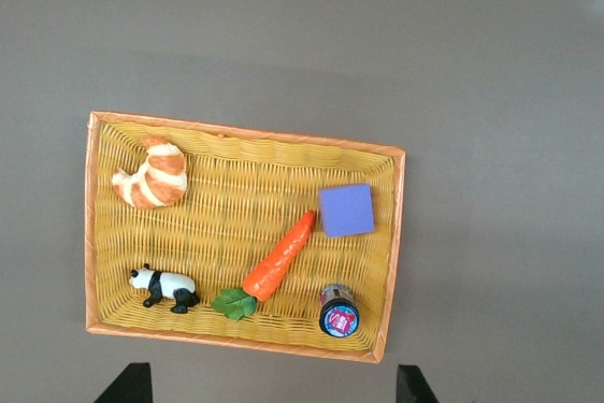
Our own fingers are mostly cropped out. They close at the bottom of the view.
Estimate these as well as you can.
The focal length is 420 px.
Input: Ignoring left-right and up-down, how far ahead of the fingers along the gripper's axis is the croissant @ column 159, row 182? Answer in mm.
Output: Around 371 millimetres.
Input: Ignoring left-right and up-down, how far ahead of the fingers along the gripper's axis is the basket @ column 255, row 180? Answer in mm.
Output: Around 424 millimetres.
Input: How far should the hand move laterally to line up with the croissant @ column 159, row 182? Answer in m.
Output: Left: 0.168 metres.
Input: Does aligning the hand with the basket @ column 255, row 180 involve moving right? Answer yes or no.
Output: No.
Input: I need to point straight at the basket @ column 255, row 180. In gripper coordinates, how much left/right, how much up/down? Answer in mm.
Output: Left: 53 millimetres; up: 98 millimetres.
